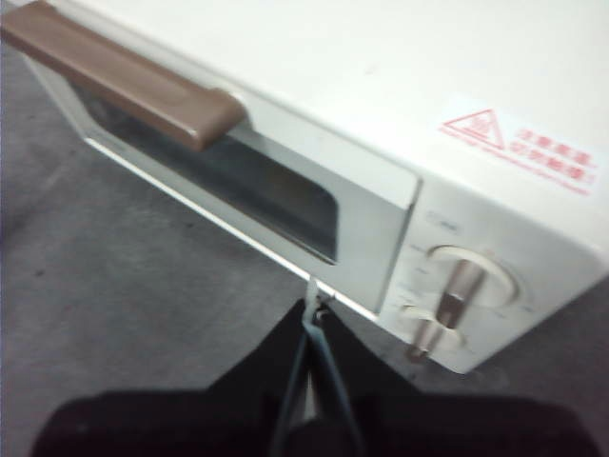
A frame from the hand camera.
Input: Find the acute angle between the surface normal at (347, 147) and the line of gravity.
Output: ~88 degrees
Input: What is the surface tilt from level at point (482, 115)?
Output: ~1 degree
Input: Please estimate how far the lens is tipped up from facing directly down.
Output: ~29 degrees
